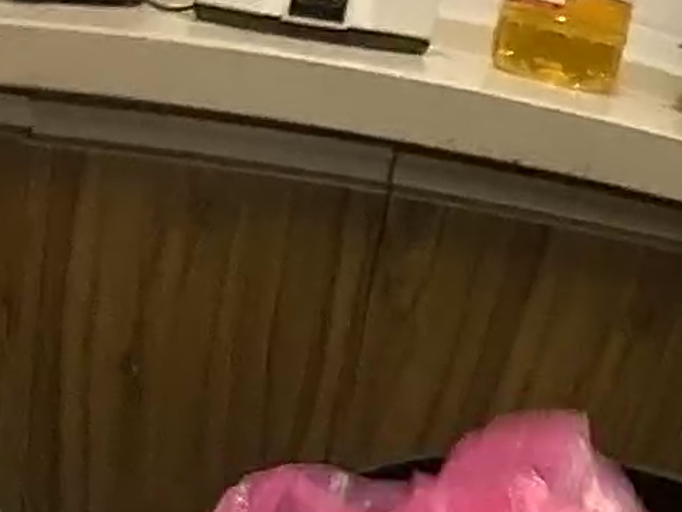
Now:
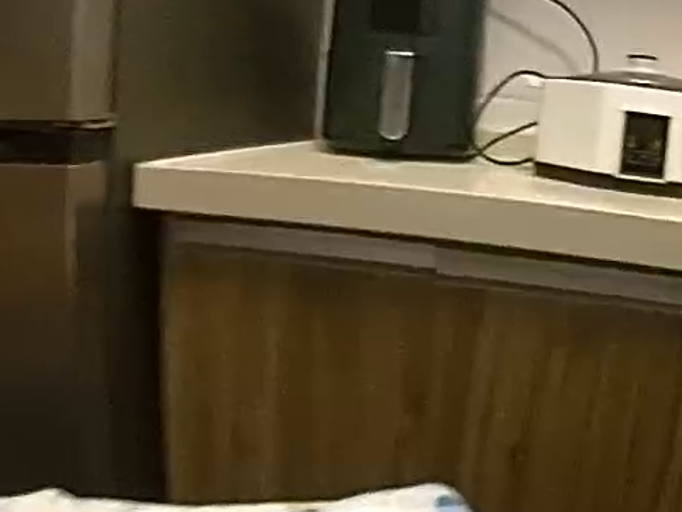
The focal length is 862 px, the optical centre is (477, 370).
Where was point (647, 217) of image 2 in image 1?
[296, 60]
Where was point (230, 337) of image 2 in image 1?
out of view
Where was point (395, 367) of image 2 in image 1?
out of view
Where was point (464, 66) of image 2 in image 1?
out of view
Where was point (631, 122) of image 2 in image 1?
out of view
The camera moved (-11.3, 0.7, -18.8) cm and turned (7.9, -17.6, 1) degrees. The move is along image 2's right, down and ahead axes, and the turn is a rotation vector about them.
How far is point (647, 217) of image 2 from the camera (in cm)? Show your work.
Match in image 1: (296, 60)
Lens distortion: too large to triangulate
Depth ~ 81.0 cm
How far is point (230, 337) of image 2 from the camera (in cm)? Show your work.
Match in image 1: out of view, so can't triangulate
Depth ~ 93.4 cm
